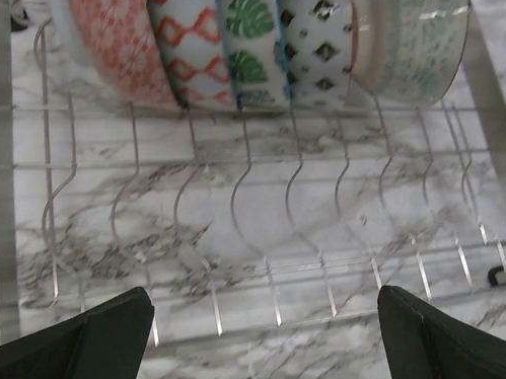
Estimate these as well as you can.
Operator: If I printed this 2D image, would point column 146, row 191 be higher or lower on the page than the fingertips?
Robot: Higher
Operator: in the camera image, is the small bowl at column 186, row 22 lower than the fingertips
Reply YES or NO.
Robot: NO
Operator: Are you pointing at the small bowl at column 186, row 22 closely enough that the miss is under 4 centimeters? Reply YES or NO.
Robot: NO
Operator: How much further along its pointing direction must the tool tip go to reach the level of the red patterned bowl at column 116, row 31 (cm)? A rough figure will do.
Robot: 13 centimeters
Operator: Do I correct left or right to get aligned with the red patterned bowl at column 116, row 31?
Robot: Left
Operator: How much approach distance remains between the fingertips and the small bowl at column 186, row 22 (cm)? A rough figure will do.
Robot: 14 centimeters
